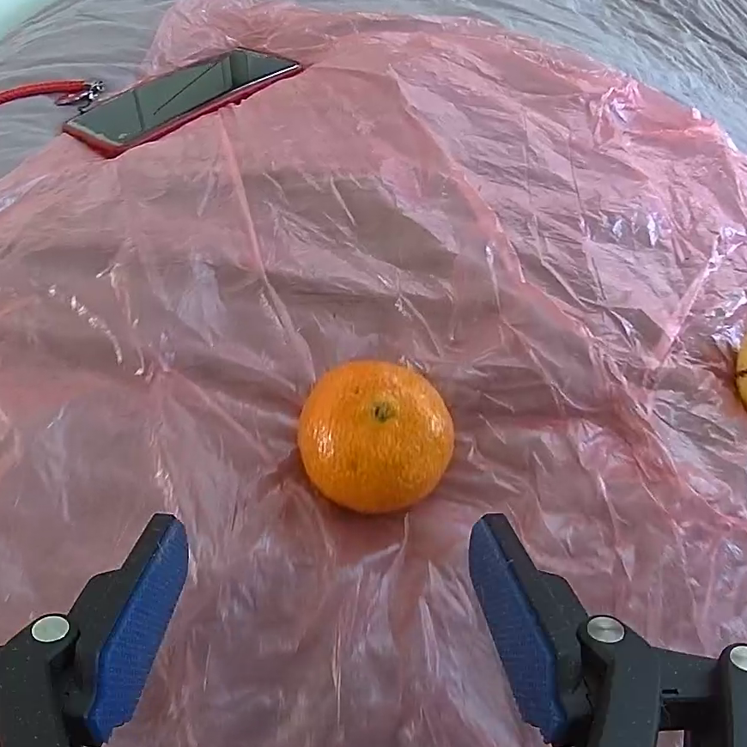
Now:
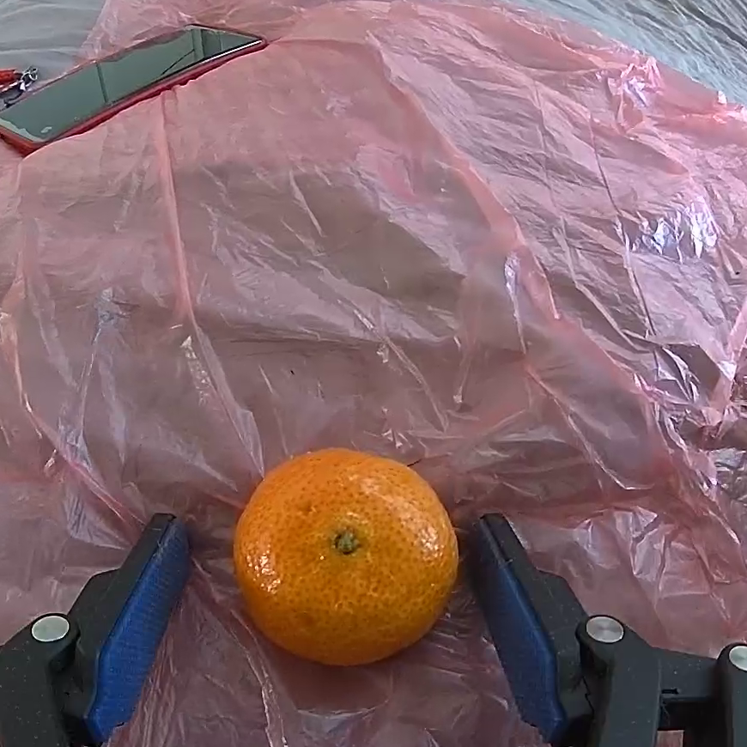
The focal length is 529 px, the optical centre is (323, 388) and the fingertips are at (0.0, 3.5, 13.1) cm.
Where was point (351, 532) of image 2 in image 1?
[385, 406]
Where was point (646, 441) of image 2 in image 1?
[593, 375]
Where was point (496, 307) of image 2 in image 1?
[479, 276]
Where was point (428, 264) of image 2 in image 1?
[430, 245]
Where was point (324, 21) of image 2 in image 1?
[352, 51]
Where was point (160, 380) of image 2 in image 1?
[239, 317]
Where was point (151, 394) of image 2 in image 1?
[232, 325]
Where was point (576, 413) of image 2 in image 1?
[536, 349]
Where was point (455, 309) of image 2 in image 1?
[450, 277]
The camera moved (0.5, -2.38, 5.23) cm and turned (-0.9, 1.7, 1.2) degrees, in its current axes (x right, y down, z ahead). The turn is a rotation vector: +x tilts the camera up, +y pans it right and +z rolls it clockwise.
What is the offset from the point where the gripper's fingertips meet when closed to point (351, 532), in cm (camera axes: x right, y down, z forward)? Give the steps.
Match in image 1: (385, 406)
Lens distortion: small
Without the rotation = (385, 406) rotated by (0.9, -1.7, -1.2) degrees = (369, 397)
Parallax in y = 397 - 532 = -135 px
Pixels from centre = 397 - 388 = 9 px
Depth = (focal length * move down - pixels from centre * move ahead) / parallax = (529 * (-2.38) - 9 * 5.23) / (-135) = (-1259.02 - 47.07) / (-135) = -1306.09 / (-135) = 9.7 cm
Right of the camera = (x - centre x) * depth / focal length = (351 - 323) * 9.7 / 529 = 0.5 cm
Down from the camera = (y - centre y) * depth / focal length = (532 - 388) * 9.7 / 529 = 2.6 cm
Offset = (right, down, depth) - fingertips = (0.5, 2.6, 9.7) - (0.0, 3.5, 13.1) = (0.5, -0.9, -3.4) cm
Between the fingers? maybe
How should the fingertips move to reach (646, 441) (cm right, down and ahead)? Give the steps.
Match in image 1: (593, 375)
Lens distortion: too large to triangulate
Estimated depth ~ 12.2 cm
Right of the camera ~ 8.6 cm
Down from the camera ~ 1.4 cm
Offset = (right, down, depth) - fingertips = (8.6, 1.4, 12.2) - (0.0, 3.5, 13.1) = (8.6, -2.1, -0.9) cm
Between the fingers? no
